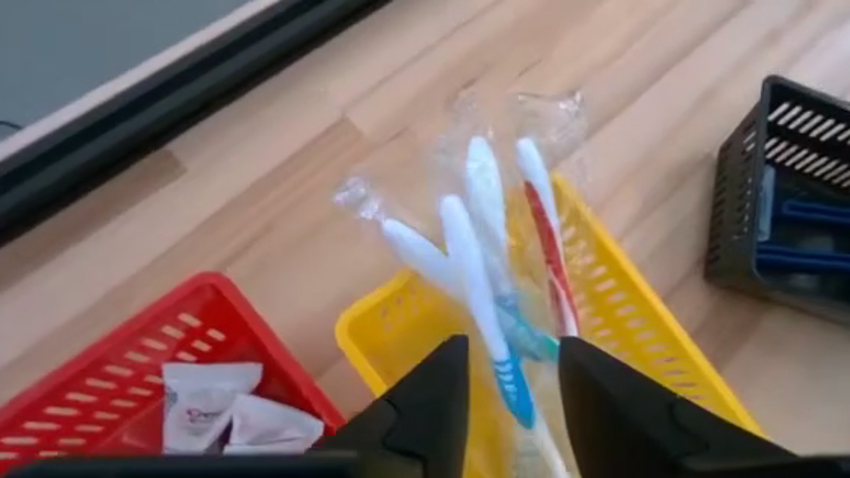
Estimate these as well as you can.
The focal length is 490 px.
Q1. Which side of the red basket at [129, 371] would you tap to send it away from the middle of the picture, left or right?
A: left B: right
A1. B

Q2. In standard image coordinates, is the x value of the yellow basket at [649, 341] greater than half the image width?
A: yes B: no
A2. A

